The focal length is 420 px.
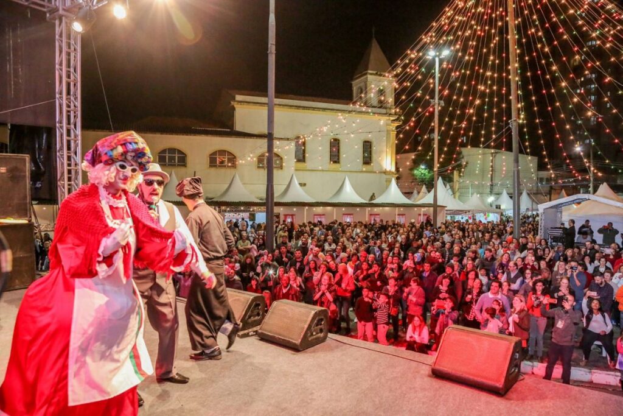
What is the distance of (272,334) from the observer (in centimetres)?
451

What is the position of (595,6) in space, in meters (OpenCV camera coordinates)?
(7.26, -5.14, 10.63)

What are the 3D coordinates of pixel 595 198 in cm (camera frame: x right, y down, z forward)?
(1098, -35, 1612)

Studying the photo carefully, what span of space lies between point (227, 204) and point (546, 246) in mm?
14724

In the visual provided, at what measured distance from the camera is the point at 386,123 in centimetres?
3391

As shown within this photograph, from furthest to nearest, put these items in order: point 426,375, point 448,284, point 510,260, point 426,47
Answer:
point 426,47, point 510,260, point 448,284, point 426,375

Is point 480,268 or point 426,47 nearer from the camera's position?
point 480,268

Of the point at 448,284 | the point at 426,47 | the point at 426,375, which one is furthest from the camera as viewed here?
the point at 426,47

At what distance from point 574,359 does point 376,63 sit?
31255 millimetres

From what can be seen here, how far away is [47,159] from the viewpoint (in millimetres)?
10312

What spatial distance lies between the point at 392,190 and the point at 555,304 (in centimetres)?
1852

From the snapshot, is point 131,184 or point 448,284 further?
point 448,284

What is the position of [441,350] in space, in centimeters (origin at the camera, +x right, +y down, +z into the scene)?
(119, 130, 380)

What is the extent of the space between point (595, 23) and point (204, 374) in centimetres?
1370

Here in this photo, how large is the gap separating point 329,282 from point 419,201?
798 inches

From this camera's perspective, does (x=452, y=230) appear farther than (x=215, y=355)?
Yes

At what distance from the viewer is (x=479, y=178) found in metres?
44.2

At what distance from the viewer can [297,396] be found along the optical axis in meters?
3.34

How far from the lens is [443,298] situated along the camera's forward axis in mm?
7004

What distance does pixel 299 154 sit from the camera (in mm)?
31672

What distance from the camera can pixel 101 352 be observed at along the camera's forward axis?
2.21 m

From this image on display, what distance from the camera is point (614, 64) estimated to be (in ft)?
164

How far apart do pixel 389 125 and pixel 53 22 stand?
2777 cm
